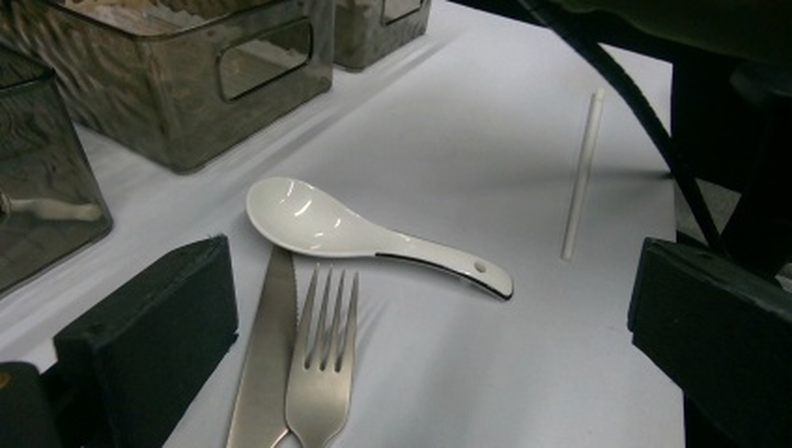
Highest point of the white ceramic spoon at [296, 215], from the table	2.1 cm
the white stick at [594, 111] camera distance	36.3 cm
